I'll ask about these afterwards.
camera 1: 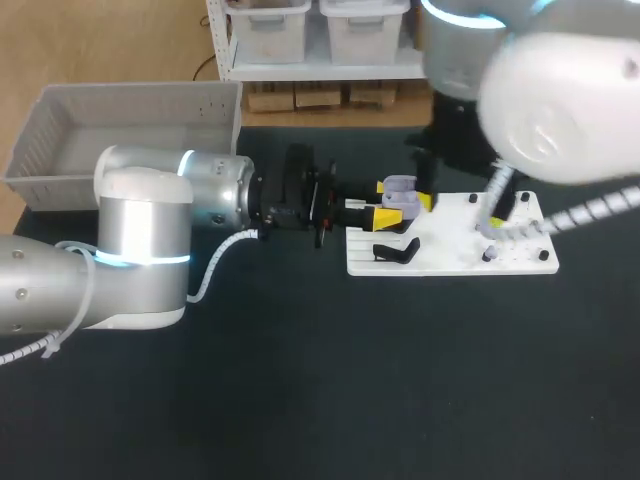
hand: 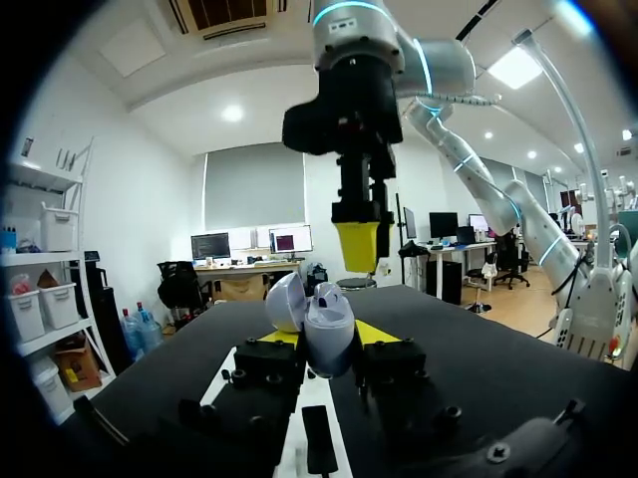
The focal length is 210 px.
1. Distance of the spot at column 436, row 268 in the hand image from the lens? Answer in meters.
2.37
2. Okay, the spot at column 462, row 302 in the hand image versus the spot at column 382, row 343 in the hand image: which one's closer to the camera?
spot at column 382, row 343 in the hand image
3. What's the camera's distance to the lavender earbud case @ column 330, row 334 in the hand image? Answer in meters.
0.09
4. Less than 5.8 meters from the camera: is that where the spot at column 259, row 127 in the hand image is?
Yes
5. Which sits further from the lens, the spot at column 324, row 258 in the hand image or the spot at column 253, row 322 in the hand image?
spot at column 324, row 258 in the hand image
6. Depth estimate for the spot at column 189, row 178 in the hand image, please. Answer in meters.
2.68
